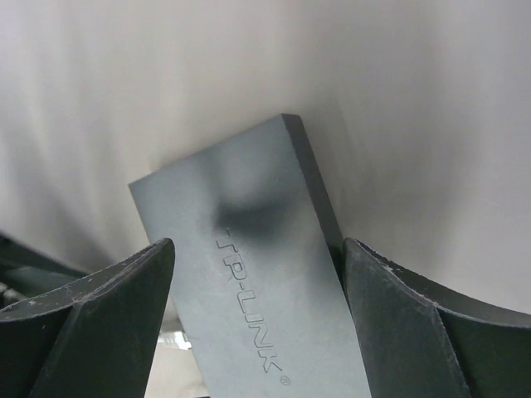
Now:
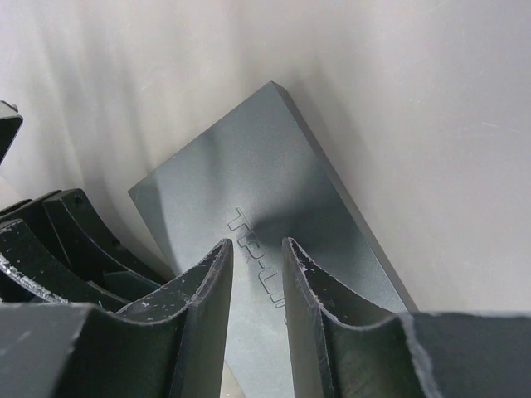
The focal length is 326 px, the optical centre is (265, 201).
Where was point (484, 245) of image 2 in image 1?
hidden
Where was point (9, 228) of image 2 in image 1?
out of view
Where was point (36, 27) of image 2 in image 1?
[29, 43]
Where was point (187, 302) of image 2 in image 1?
on the gripper
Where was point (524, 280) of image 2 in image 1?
hidden
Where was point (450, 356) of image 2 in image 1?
on the gripper
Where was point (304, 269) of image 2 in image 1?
on the gripper
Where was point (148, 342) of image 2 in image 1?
on the gripper
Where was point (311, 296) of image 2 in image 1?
on the gripper
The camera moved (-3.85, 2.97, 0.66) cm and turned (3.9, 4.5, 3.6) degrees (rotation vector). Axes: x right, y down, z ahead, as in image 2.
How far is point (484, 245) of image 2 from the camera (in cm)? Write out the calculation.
Match in image 1: hidden, so can't triangulate
Depth ≈ 14.7 cm
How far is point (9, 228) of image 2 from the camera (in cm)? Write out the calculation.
Match in image 1: out of view, so can't triangulate
Depth ≈ 14.1 cm
